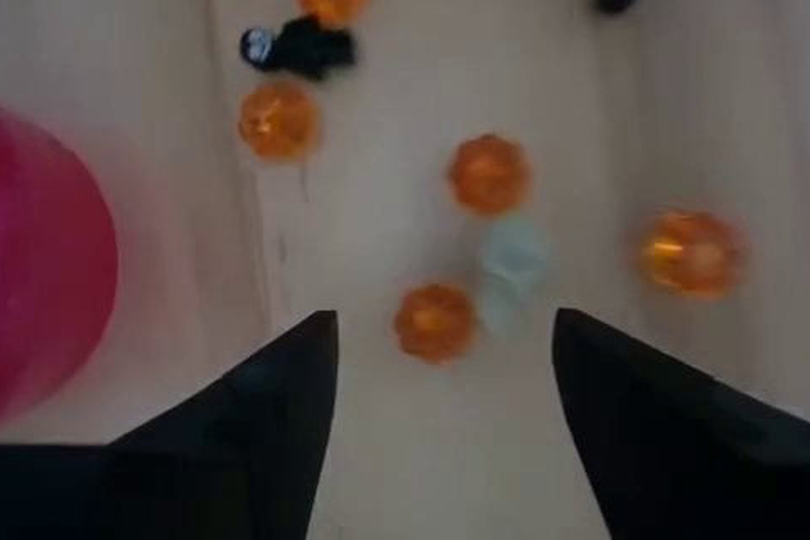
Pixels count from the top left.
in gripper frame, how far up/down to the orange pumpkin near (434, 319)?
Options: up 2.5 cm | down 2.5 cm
down 2.5 cm
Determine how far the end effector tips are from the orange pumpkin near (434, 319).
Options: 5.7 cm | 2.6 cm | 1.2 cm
5.7 cm
